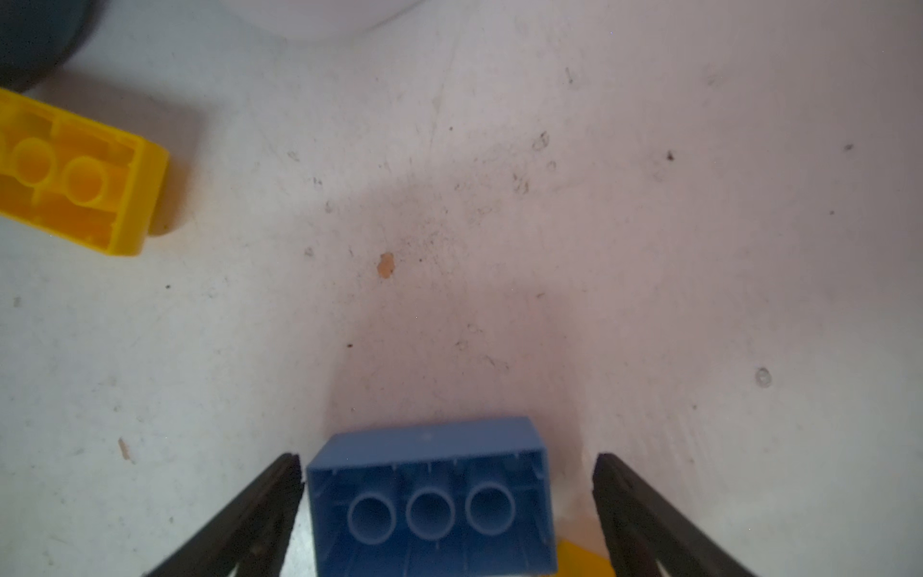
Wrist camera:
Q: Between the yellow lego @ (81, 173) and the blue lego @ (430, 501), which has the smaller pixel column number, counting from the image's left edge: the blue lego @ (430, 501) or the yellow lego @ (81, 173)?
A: The yellow lego
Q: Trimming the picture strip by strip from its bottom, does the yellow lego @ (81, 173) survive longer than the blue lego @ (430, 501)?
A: Yes
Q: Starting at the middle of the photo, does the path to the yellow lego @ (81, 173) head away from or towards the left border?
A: Towards
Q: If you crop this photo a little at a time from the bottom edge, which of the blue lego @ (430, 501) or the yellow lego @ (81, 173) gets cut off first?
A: The blue lego
